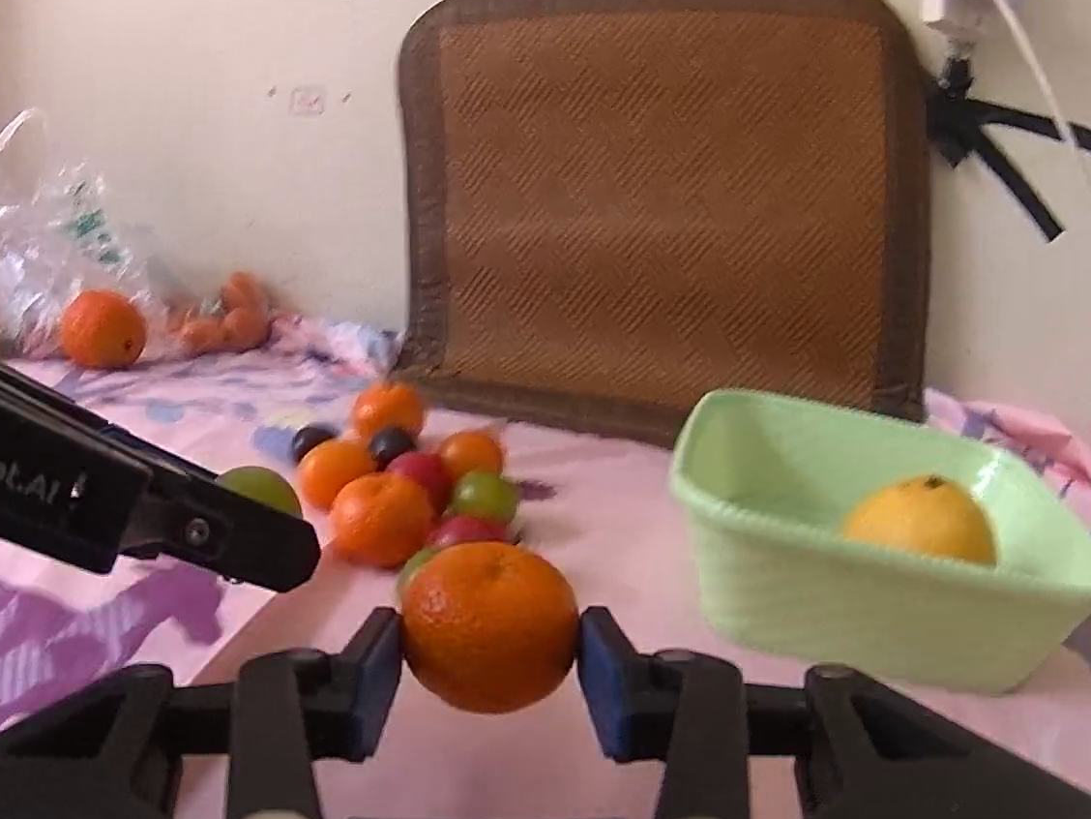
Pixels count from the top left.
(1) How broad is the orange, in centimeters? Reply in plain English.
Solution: Roughly 3.1 cm.
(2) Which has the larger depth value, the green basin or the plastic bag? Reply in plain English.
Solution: The plastic bag.
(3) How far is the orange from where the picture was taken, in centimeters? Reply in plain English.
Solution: I'd estimate 12.1 cm.
